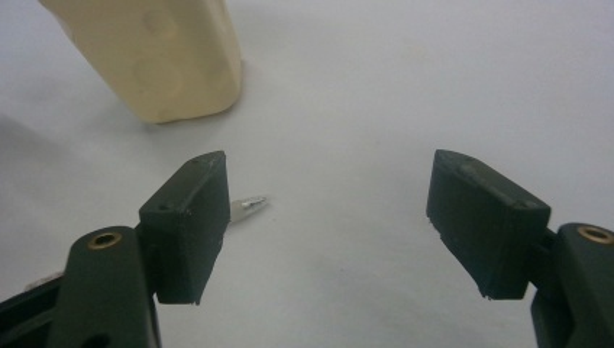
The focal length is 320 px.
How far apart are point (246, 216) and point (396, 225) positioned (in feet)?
0.281

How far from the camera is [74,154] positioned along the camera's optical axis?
232 millimetres

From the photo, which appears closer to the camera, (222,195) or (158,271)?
(158,271)

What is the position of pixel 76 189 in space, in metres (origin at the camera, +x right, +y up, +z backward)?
(-0.158, -0.011, -0.214)

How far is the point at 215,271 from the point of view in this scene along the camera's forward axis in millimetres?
171

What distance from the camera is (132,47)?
0.176 metres

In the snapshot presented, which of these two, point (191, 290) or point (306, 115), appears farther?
point (306, 115)

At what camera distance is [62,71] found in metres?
0.293

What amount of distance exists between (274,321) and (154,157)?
5.56 inches

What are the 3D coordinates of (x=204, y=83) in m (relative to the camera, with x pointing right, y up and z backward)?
(-0.066, 0.059, -0.205)

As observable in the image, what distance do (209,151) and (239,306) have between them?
107mm

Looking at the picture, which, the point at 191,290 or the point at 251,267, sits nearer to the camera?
the point at 191,290

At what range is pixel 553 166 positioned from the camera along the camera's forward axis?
0.597 feet

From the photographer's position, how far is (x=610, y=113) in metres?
0.196

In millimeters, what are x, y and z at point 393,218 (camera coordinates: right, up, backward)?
(48, -25, -176)

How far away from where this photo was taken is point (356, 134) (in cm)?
21.1

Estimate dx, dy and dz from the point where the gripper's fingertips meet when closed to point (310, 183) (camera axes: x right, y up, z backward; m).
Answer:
(-0.006, 0.001, -0.082)

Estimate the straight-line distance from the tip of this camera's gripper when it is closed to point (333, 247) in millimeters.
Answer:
68

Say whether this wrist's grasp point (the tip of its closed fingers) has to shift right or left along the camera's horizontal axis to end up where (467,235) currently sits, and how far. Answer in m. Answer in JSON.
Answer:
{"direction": "right", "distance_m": 0.034}

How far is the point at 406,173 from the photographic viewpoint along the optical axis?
19.1 cm

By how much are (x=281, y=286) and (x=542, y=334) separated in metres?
0.118

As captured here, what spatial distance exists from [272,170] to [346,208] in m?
0.054

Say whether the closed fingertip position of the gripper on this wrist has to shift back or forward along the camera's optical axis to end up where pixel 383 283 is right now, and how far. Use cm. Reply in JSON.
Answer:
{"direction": "forward", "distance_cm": 4.6}

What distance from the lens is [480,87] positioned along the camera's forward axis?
22.1cm

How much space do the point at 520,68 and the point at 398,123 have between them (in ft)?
0.338

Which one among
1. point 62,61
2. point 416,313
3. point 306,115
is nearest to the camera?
point 416,313

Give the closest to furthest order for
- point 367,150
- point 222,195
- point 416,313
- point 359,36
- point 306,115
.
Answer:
1. point 222,195
2. point 416,313
3. point 367,150
4. point 306,115
5. point 359,36
